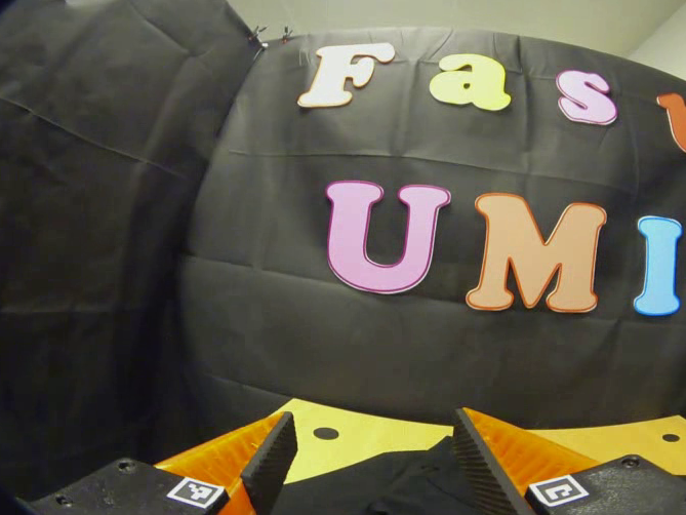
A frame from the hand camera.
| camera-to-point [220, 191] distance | 91.2 centimeters |
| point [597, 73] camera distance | 63.5 centimeters |
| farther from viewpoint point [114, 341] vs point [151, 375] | Point [151, 375] |
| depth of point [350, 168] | 82.8 centimeters |
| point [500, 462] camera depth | 7.9 centimeters |
